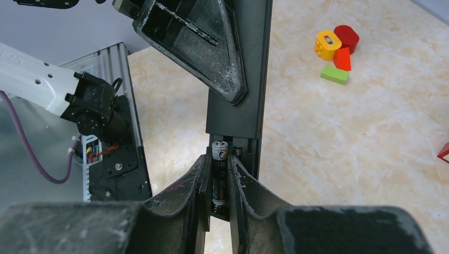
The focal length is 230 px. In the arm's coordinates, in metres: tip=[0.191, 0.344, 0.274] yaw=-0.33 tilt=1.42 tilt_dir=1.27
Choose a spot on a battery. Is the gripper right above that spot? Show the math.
Battery: pixel (220, 156)
Spot straight below the gripper: (218, 160)
Error right in the picture ≈ 0.004 m
Error up in the picture ≈ -0.004 m
Picture right, in the arm's axes = (cos(yaw), sin(yaw)) = (cos(-0.33), sin(-0.33)) = (0.946, -0.324)
Picture up, in the arm's axes = (-sin(yaw), cos(yaw)) = (0.324, 0.946)
Move = error right × picture right + error up × picture up = 0.004 × (0.946, -0.324) + (-0.004) × (0.324, 0.946) = (0.002, -0.005) m
Goal = tip + move = (0.191, 0.344) + (0.002, -0.005) = (0.193, 0.339) m
Distance to move = √(0.002² + (-0.005)²) = 0.005 m
Lined up (within 0.02 m)? 0.005 < 0.02, so yes
